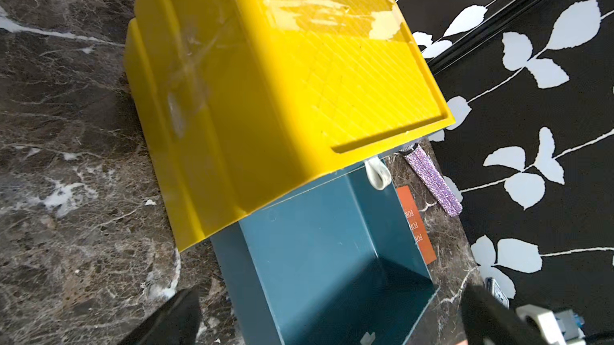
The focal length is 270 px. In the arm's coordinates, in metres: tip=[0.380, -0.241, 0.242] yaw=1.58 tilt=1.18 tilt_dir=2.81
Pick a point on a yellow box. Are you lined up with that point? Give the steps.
Yellow box: pixel (281, 78)
Going straight down, the gripper lands at: (169, 323)
Gap right in the picture ~ -0.028 m (measured in the arm's xy plane; from this camera angle, the point appears right of the landing spot)
Gap up in the picture ~ 0.083 m
Picture right, in the arm's axes = (cos(yaw), sin(yaw)) = (cos(1.58), sin(1.58)) = (-0.009, 1.000)
Picture up, in the arm's axes = (-sin(yaw), cos(yaw)) = (-1.000, -0.009)
Move = gap right * picture right + gap up * picture up = -0.028 * (-0.009, 1.000) + 0.083 * (-1.000, -0.009) = (-0.083, -0.029) m
New position = tip + move = (0.380, -0.241) + (-0.083, -0.029) = (0.297, -0.270) m
Length of the move = sqrt((-0.083)**2 + (-0.029)**2) = 0.088 m
Lined up (within 0.02 m)? 0.088 >= 0.02, so no
